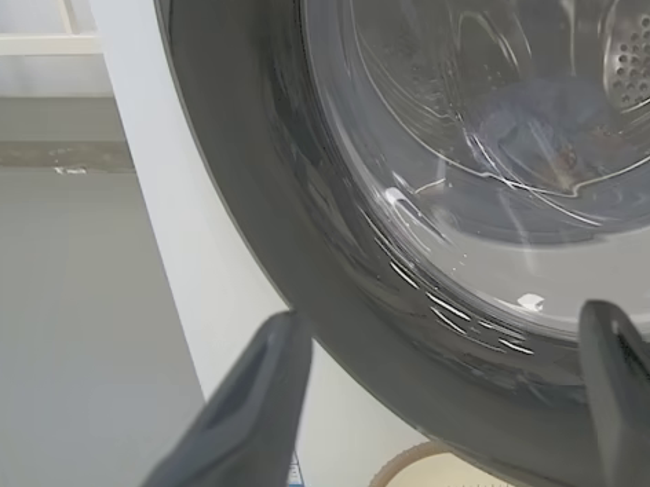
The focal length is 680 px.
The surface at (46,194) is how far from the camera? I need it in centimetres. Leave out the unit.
125.3

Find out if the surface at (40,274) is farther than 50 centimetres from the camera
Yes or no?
yes

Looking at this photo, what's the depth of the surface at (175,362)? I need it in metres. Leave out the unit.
0.830

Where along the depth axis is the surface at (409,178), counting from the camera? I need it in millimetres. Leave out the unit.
447

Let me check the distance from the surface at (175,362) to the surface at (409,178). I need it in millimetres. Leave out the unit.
479

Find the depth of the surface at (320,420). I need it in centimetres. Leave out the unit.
58.2

